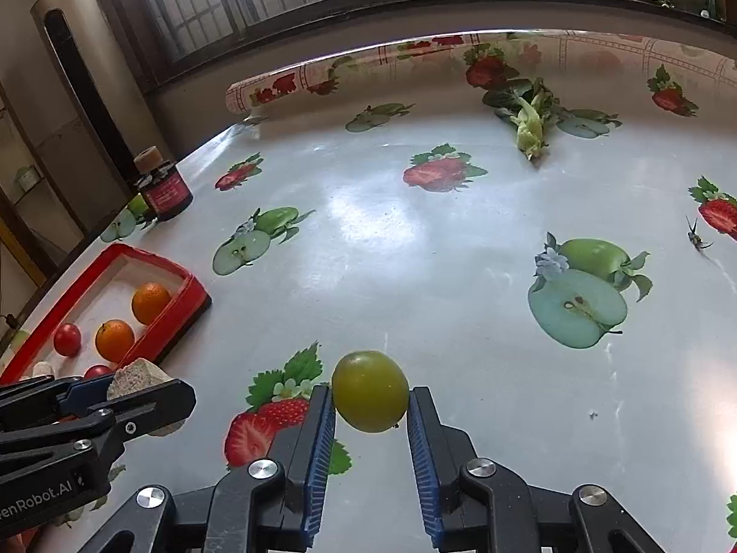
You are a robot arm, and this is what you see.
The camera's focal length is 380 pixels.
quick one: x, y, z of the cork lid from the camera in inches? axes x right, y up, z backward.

(-10.3, 6.6, -14.7)

